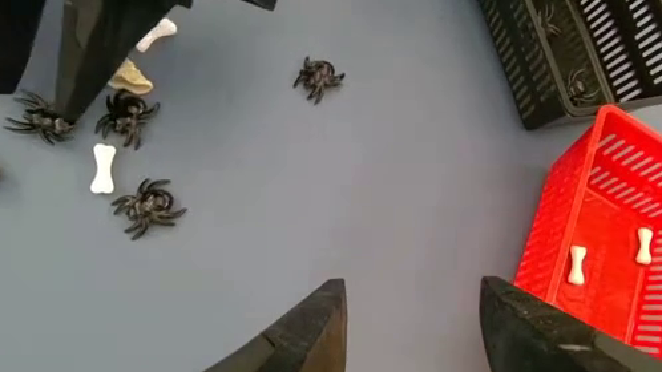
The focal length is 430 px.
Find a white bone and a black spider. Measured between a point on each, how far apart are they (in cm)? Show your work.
White bone: at (104, 152), depth ~ 21.5 cm
Black spider: at (128, 114), depth ~ 22.3 cm
Difference in the image plane ~ 2.2 cm
Depth difference = 22.3 - 21.5 = 0.8 cm
Straight-line distance = sqrt(difference in the image plane**2 + depth difference**2) = sqrt(2.2**2 + 0.8**2) = 2.3 cm
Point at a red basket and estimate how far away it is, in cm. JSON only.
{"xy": [628, 184], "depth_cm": 28.0}
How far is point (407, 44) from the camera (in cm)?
28.5
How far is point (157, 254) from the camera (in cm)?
21.3
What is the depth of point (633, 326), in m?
0.276
